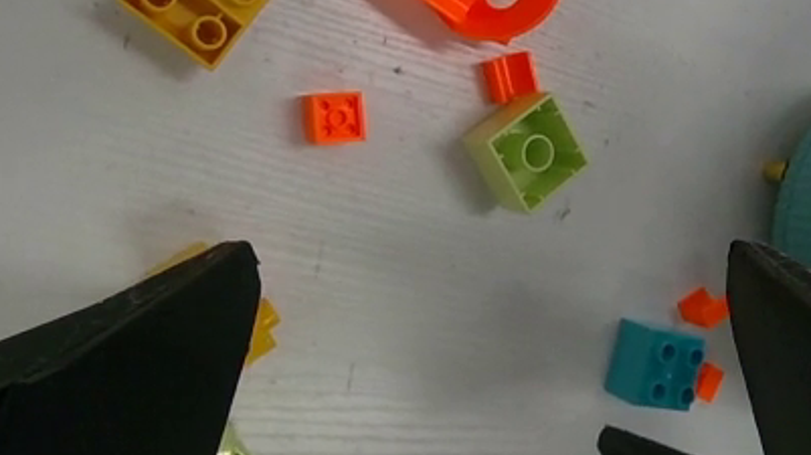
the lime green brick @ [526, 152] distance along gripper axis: 104 millimetres.
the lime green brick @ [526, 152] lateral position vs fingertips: 10 millimetres right.
